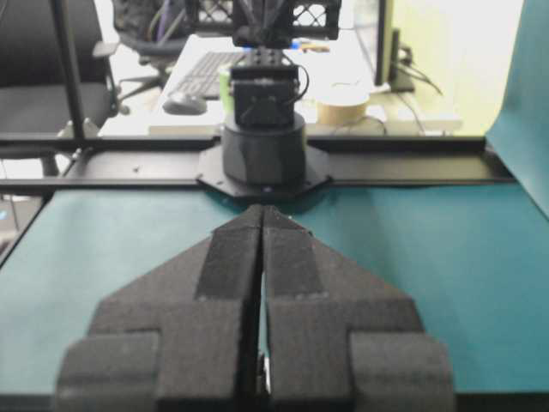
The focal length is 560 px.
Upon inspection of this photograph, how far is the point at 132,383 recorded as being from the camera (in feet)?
0.258

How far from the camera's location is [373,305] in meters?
0.088

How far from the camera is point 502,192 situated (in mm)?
760

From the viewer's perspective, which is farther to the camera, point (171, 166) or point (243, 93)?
point (171, 166)

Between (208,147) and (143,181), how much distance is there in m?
0.151

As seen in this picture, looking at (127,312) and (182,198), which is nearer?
(127,312)

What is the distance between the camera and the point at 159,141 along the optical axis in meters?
0.882

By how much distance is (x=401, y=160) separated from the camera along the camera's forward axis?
0.856 m

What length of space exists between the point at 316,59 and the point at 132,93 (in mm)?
1905

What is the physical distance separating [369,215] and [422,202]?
0.270 ft

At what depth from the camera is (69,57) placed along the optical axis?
2.684ft

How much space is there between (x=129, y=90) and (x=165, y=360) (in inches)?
130.31

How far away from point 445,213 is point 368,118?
14.34 inches

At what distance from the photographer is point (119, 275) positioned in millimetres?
599

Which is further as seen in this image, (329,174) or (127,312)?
(329,174)

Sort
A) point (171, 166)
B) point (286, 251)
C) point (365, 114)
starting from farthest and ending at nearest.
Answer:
point (365, 114) > point (171, 166) > point (286, 251)

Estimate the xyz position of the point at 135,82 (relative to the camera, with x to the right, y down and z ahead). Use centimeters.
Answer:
(-77.4, -74.7, 317.6)

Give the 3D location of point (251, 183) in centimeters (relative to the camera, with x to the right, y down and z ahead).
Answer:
(-2.6, -4.1, 73.9)

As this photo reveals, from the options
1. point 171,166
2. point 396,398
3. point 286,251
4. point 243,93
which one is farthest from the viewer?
point 171,166

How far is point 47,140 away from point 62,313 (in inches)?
16.92

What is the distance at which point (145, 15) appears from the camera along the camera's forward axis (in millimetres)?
2719

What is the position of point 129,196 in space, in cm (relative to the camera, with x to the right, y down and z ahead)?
(-19.1, -2.4, 75.2)

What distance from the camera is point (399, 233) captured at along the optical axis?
2.196 ft
